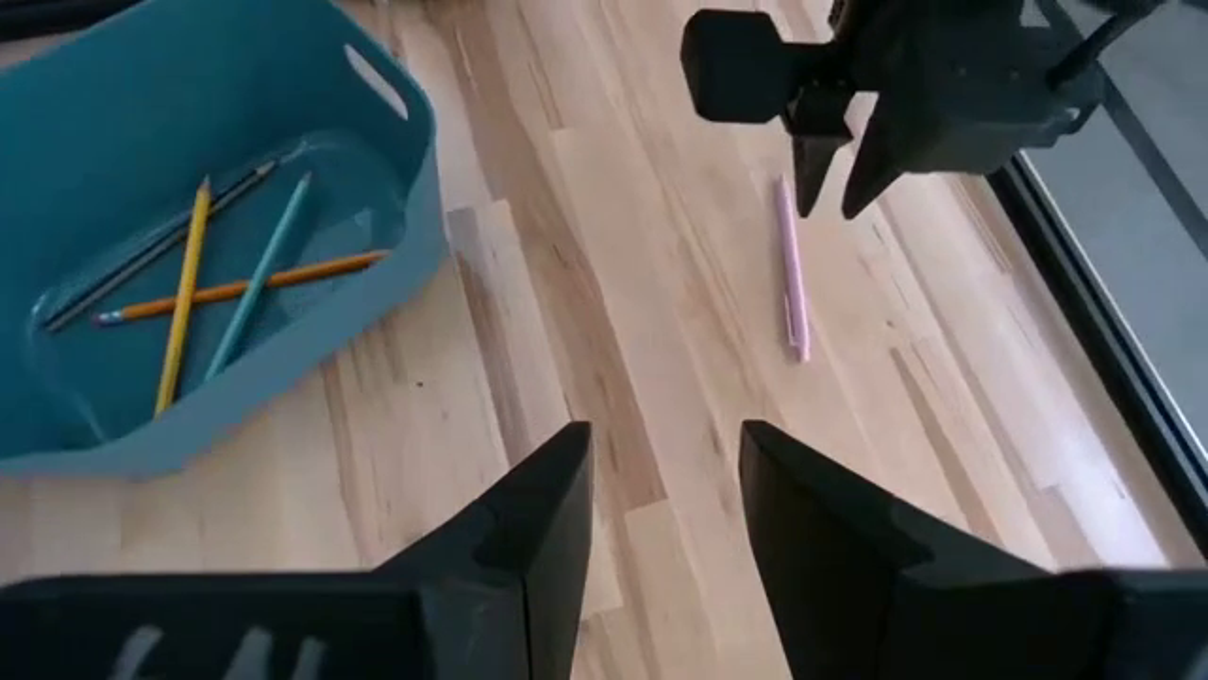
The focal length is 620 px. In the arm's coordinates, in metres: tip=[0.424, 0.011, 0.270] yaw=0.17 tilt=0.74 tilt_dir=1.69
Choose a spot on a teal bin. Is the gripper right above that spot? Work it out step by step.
Teal bin: pixel (208, 85)
Where the gripper would land: (611, 543)
Offset right in the image ≈ -0.242 m
Offset up in the image ≈ 0.247 m
Image right, in the arm's axes = (cos(yaw), sin(yaw)) = (cos(0.17), sin(0.17)) = (0.986, 0.169)
Image up, in the arm's axes = (-sin(yaw), cos(yaw)) = (-0.169, 0.986)
Move = offset right * image right + offset up * image up = -0.242 * (0.986, 0.169) + 0.247 * (-0.169, 0.986) = (-0.280, 0.203) m
Goal = tip + move = (0.424, 0.011) + (-0.280, 0.203) = (0.144, 0.214) m
Length of the move = sqrt((-0.280)^2 + 0.203^2) = 0.346 m
Lined up (within 0.02 m)? 0.346 >= 0.02, so no
